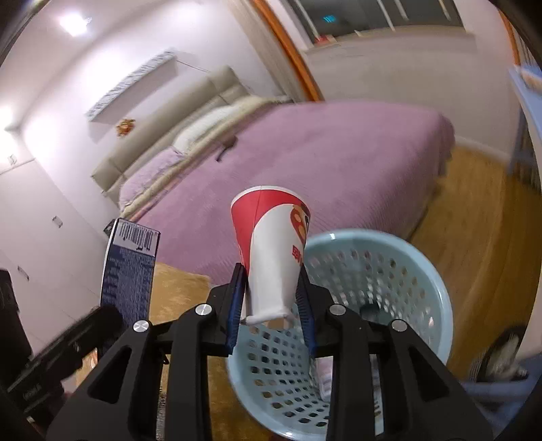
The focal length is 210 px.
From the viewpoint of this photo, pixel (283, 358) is 29.6 cm away.
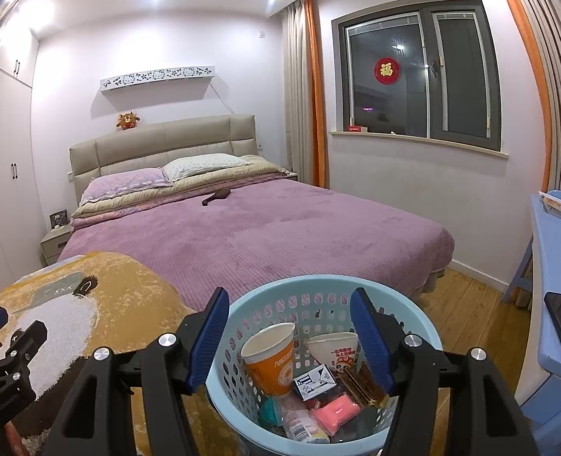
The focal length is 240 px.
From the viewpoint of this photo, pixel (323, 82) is 209.2 cm away.
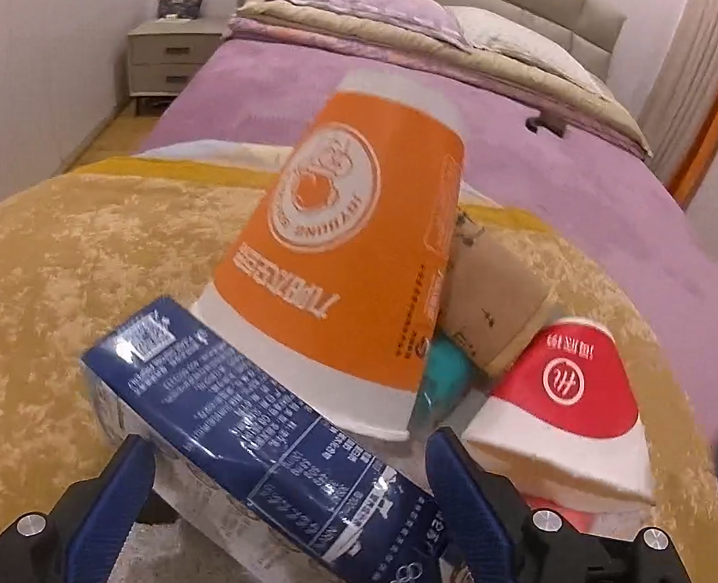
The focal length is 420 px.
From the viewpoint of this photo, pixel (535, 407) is 14.9 cm away.
